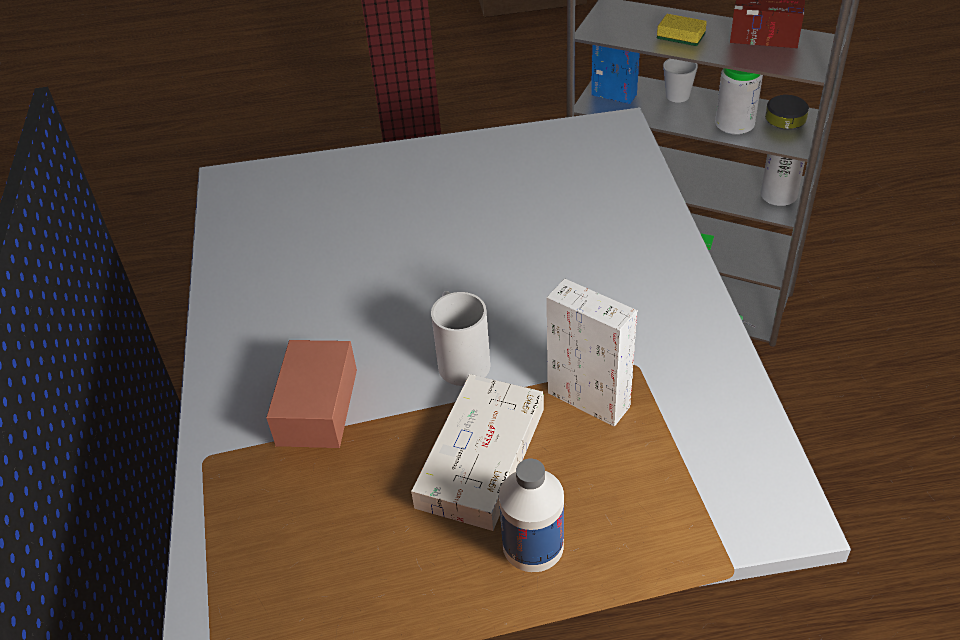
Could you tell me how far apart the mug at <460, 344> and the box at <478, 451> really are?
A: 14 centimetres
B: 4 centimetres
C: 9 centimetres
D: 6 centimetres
A
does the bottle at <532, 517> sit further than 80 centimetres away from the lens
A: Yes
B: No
A
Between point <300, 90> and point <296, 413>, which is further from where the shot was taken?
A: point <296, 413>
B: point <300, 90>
B
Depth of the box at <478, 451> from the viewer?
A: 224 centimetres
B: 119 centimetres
B
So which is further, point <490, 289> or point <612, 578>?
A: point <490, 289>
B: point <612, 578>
A
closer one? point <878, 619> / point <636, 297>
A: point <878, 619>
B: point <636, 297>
B
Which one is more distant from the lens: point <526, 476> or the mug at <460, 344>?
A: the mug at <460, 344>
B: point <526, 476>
A
